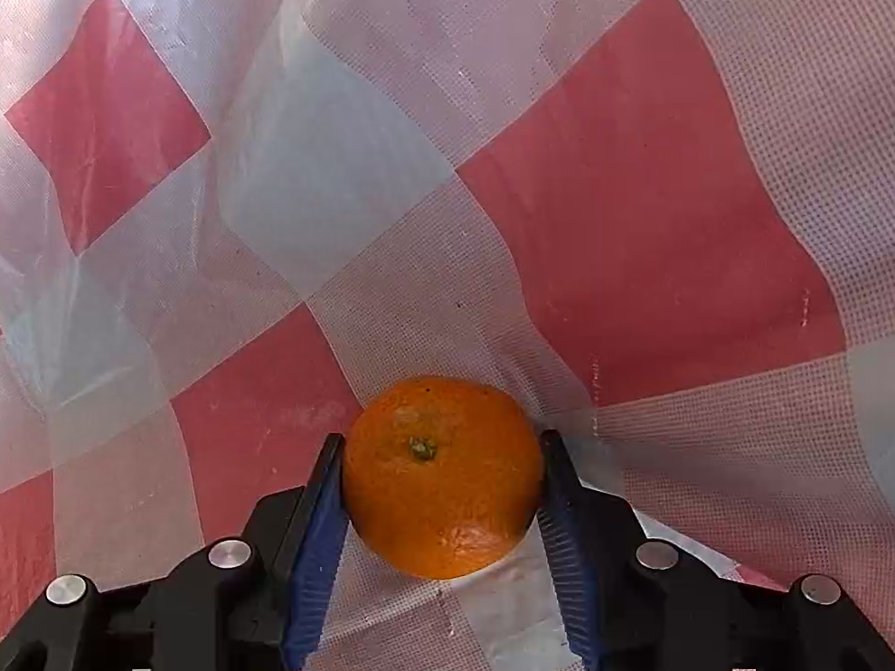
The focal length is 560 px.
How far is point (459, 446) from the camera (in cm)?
9.7
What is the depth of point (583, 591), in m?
0.074
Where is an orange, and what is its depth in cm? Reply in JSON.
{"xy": [439, 462], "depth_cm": 9.6}
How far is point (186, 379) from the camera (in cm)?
15.4
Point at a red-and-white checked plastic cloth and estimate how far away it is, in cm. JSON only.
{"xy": [701, 82], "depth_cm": 5.5}
